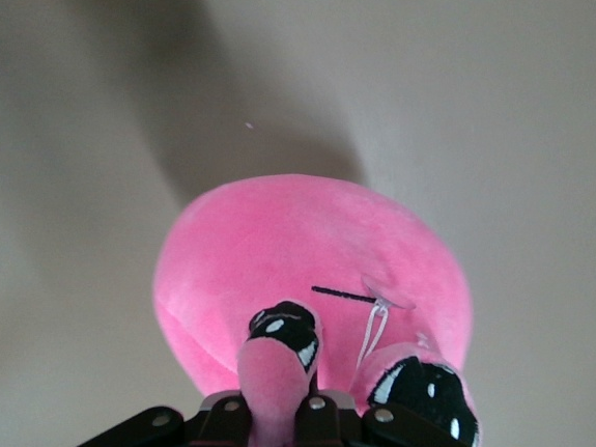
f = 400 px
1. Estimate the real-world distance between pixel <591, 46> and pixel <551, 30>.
Approximately 1.7 inches.
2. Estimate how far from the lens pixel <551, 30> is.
Roughly 14.8 inches.
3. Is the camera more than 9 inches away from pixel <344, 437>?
nope
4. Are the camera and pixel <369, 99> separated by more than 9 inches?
yep
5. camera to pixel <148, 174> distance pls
I'd estimate 16.3 inches.
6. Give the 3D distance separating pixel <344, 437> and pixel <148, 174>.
Estimated: 14.4 inches.
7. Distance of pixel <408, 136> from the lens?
It's about 15.9 inches away.
